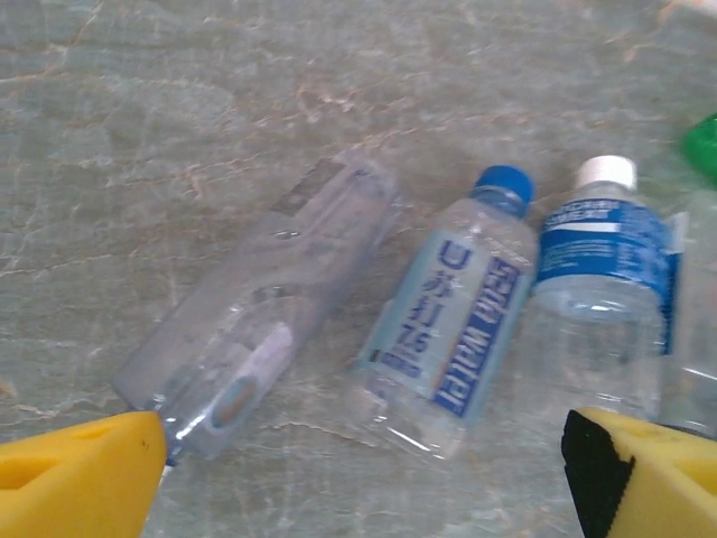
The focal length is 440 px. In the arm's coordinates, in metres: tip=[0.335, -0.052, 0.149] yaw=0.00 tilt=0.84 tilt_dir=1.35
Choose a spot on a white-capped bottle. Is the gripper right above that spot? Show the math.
White-capped bottle: pixel (599, 280)
Where the gripper would land: (297, 435)
Offset right in the picture ~ 0.136 m
Offset up in the picture ~ 0.068 m
Picture right, in the arm's axes = (cos(yaw), sin(yaw)) = (cos(0.00), sin(0.00)) = (1.000, 0.000)
Picture up, in the arm's axes = (-sin(yaw), cos(yaw)) = (0.000, 1.000)
Move = offset right * picture right + offset up * picture up = 0.136 * (1.000, 0.000) + 0.068 * (0.000, 1.000) = (0.136, 0.068) m
Goal = tip + move = (0.335, -0.052) + (0.136, 0.068) = (0.471, 0.016) m
Distance to move = sqrt(0.136**2 + 0.068**2) = 0.152 m
Lined up (within 0.02 m)? 0.152 >= 0.02, so no
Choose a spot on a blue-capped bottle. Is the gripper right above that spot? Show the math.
Blue-capped bottle: pixel (458, 337)
Where the gripper would land: (297, 435)
Offset right in the picture ~ 0.061 m
Offset up in the picture ~ 0.038 m
Picture right, in the arm's axes = (cos(yaw), sin(yaw)) = (cos(0.00), sin(0.00)) = (1.000, 0.000)
Picture up, in the arm's axes = (-sin(yaw), cos(yaw)) = (0.000, 1.000)
Move = offset right * picture right + offset up * picture up = 0.061 * (1.000, 0.000) + 0.038 * (0.000, 1.000) = (0.061, 0.038) m
Goal = tip + move = (0.335, -0.052) + (0.061, 0.038) = (0.396, -0.014) m
Distance to move = sqrt(0.061**2 + 0.038**2) = 0.072 m
Lined up (within 0.02 m)? 0.072 >= 0.02, so no
